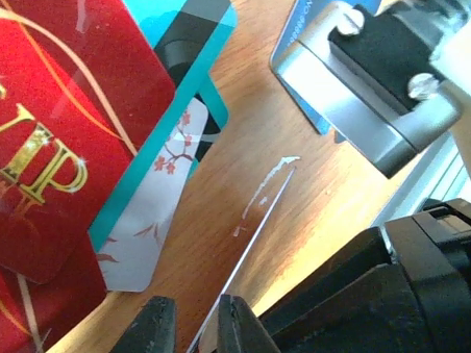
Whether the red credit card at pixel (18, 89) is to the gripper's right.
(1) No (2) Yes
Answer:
1
